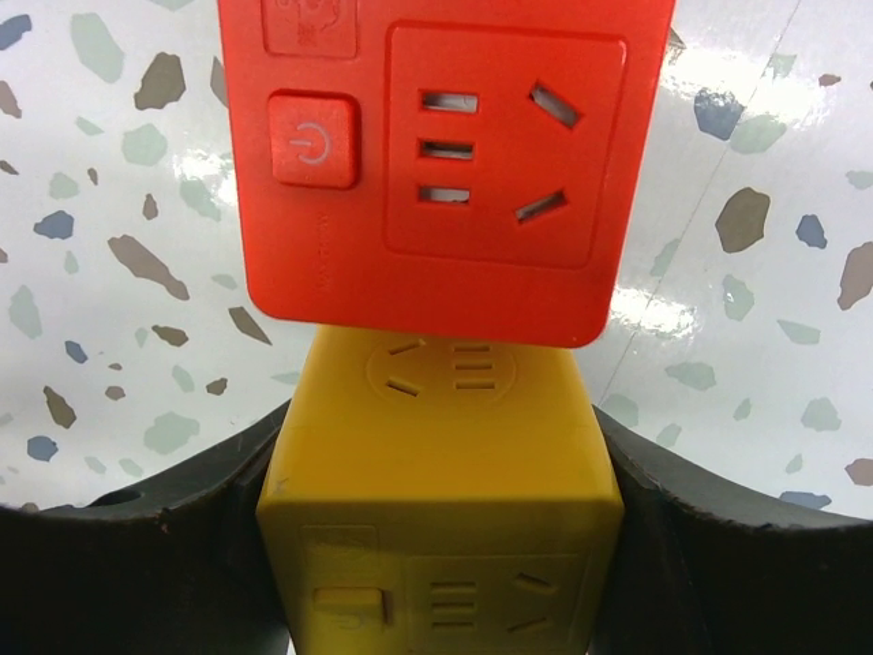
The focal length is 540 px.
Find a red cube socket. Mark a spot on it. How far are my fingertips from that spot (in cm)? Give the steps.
Where the fingertips would meet: at (442, 400), depth ≈ 14.9 cm
Red cube socket: at (438, 156), depth ≈ 7.9 cm
Forward = object depth − fingertip depth = 7.9 − 14.9 = -7.0 cm
Right of the fingertips ≈ 0.0 cm
Down from the fingertips ≈ -4.4 cm
Total distance = √(forward² + right² + down²) = √((-7.0)² + 0.0² + (-4.4)²) = 8.3 cm
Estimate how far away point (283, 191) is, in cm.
8.0
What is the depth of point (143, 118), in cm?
16.2
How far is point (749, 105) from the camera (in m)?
0.145
